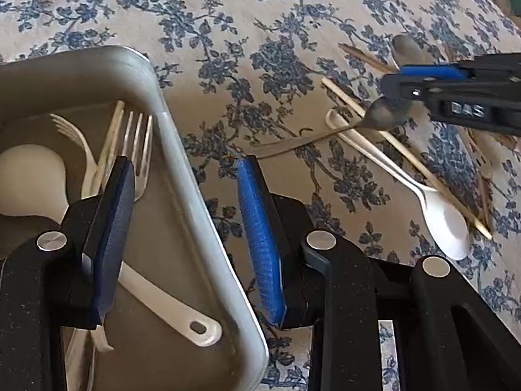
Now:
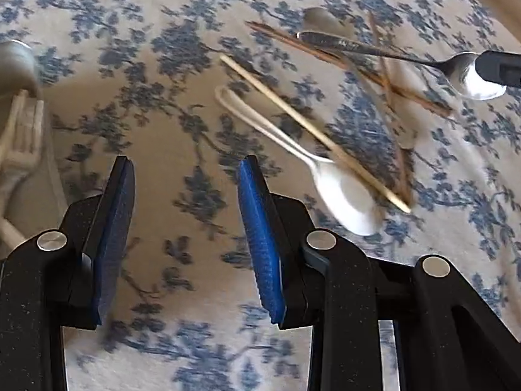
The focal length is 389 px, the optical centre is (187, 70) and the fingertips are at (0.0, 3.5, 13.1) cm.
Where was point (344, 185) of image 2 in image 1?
[447, 214]
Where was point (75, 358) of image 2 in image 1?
out of view
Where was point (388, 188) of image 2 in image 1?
[475, 215]
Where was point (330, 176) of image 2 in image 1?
[435, 205]
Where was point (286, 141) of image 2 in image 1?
[395, 170]
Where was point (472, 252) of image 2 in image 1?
out of view
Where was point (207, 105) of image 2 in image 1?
[316, 129]
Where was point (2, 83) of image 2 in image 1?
[92, 91]
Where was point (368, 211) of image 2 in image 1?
[463, 238]
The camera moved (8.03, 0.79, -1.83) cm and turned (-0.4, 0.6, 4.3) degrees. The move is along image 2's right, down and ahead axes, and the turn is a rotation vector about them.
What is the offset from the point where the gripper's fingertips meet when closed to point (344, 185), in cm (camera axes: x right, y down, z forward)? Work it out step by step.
In image 1: (447, 214)
Lens distortion: too large to triangulate
Estimated depth: about 22.8 cm
Right of the camera: about 10.1 cm
Down from the camera: about 7.4 cm
From the fingertips = (right, down, depth) - fingertips = (10.1, 7.4, 22.8) - (0.0, 3.5, 13.1) = (10.1, 3.9, 9.7) cm
Would the fingertips close on that exact spot? no
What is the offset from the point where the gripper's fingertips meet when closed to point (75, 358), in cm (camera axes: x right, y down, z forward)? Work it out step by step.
In image 1: out of view, so can't triangulate
Estimated depth: about 16.3 cm
Right of the camera: about -6.1 cm
Down from the camera: about 15.7 cm
From the fingertips = (right, down, depth) - fingertips = (-6.1, 15.7, 16.3) - (0.0, 3.5, 13.1) = (-6.1, 12.2, 3.2) cm
Would the fingertips close on that exact spot? no
